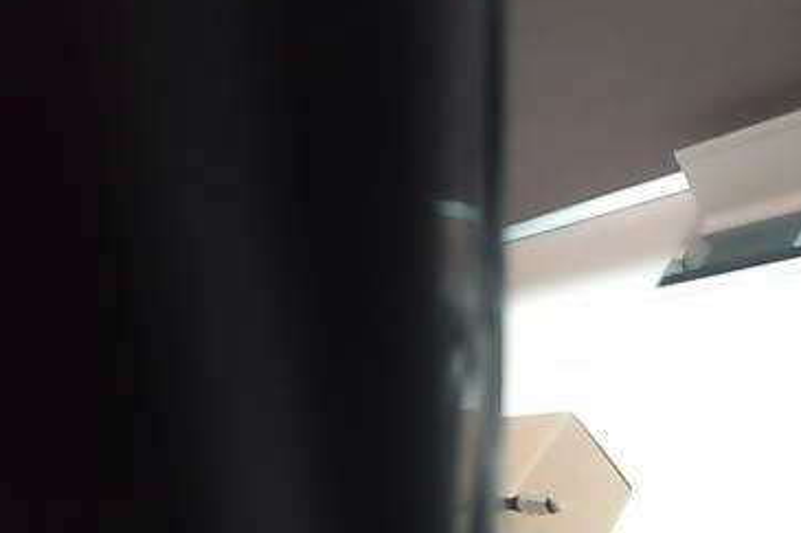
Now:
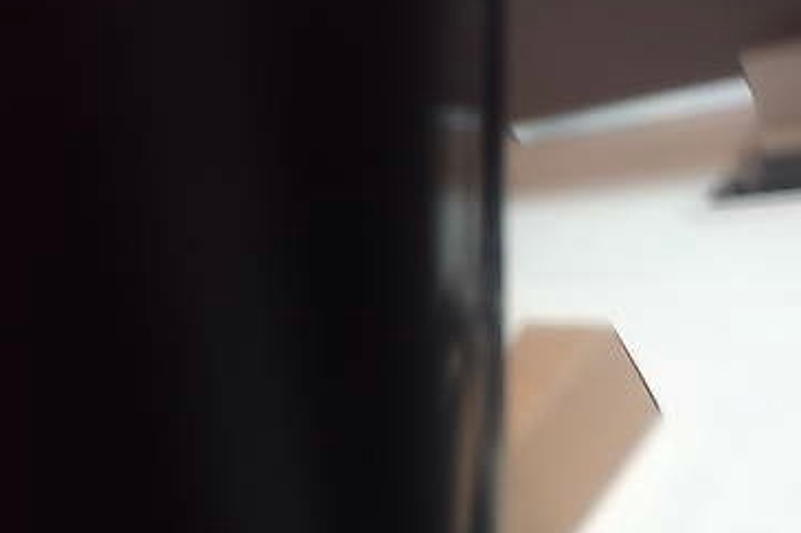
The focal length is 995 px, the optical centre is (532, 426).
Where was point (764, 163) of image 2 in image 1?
[709, 242]
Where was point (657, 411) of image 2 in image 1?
[627, 487]
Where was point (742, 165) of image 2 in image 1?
[688, 248]
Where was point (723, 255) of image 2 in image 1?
[681, 335]
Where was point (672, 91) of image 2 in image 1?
[617, 186]
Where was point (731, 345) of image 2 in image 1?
[698, 420]
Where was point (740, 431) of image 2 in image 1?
[715, 503]
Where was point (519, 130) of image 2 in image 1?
hidden
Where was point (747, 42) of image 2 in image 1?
[681, 134]
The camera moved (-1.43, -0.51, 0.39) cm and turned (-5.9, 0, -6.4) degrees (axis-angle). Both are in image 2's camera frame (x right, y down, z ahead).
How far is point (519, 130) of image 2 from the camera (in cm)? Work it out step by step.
Match in image 1: hidden, so can't triangulate
Depth by eye ≈ 97.1 cm
